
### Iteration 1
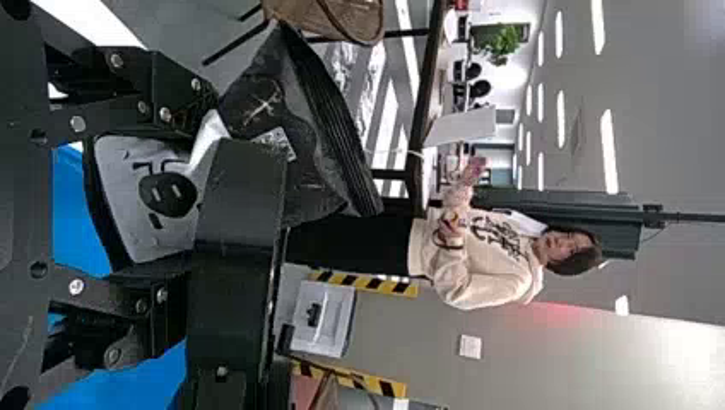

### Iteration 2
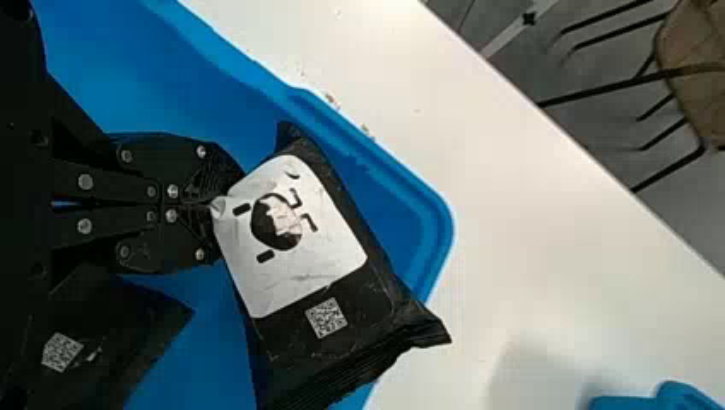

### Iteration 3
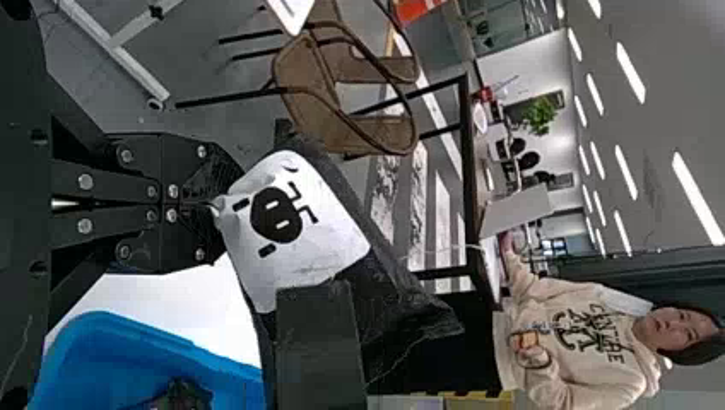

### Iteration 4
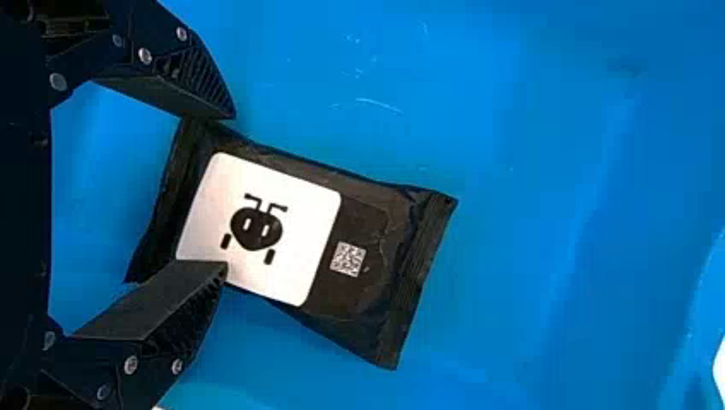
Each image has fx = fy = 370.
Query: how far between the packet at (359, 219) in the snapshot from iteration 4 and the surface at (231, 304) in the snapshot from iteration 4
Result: The real-world distance between the packet at (359, 219) in the snapshot from iteration 4 and the surface at (231, 304) in the snapshot from iteration 4 is approximately 0.08 metres.
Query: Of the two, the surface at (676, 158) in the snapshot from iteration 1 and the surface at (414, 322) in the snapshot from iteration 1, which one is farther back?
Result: Depth comparison of the surface at (676, 158) in the snapshot from iteration 1 and the surface at (414, 322) in the snapshot from iteration 1: the farther is the surface at (676, 158) in the snapshot from iteration 1.
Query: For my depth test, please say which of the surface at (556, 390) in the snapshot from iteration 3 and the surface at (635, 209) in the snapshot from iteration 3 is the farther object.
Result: Between the surface at (556, 390) in the snapshot from iteration 3 and the surface at (635, 209) in the snapshot from iteration 3, the more distant from the lens is the surface at (635, 209) in the snapshot from iteration 3.
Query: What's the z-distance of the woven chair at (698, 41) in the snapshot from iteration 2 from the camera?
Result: The woven chair at (698, 41) in the snapshot from iteration 2 sits 1.19 metres from the camera.
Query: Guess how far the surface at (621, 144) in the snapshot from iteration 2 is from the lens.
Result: The distance from the camera to the surface at (621, 144) in the snapshot from iteration 2 comes out to 1.61 metres.
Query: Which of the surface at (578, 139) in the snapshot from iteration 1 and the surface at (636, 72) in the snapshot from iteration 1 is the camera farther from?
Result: Given the surface at (578, 139) in the snapshot from iteration 1 and the surface at (636, 72) in the snapshot from iteration 1, the farther one from the lens is the surface at (578, 139) in the snapshot from iteration 1.
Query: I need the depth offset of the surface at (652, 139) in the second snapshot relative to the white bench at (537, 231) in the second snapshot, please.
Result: The surface at (652, 139) in the second snapshot is farther from the camera than the white bench at (537, 231) in the second snapshot by 1.36 metres.
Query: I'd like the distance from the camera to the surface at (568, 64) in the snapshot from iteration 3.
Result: The estimated depth of the surface at (568, 64) in the snapshot from iteration 3 from the camera is 9.40 metres.
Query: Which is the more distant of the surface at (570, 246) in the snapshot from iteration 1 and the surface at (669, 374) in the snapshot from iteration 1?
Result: Of the surface at (570, 246) in the snapshot from iteration 1 and the surface at (669, 374) in the snapshot from iteration 1, the one with the larger depth is the surface at (669, 374) in the snapshot from iteration 1.
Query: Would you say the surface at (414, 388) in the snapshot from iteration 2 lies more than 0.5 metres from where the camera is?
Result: No.
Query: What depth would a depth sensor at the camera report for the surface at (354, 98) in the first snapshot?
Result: The camera sees the surface at (354, 98) in the first snapshot at a depth of 3.42 metres.
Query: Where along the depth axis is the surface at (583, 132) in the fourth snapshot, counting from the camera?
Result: Looking through the camera, the surface at (583, 132) in the fourth snapshot is about 0.19 metres away.
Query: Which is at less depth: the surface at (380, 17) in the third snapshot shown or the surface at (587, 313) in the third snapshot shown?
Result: For the surface at (380, 17) in the third snapshot shown versus the surface at (587, 313) in the third snapshot shown, closer to the camera is the surface at (587, 313) in the third snapshot shown.
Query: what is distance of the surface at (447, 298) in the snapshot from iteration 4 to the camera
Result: Looking through the camera, the surface at (447, 298) in the snapshot from iteration 4 is about 0.20 metres away.
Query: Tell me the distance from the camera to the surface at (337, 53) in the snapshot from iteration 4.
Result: The distance between the lens and the surface at (337, 53) in the snapshot from iteration 4 is 0.19 metres.
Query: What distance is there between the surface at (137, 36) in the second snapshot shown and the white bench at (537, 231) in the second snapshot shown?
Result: Measured point to point, the surface at (137, 36) in the second snapshot shown and the white bench at (537, 231) in the second snapshot shown are 0.34 metres apart.
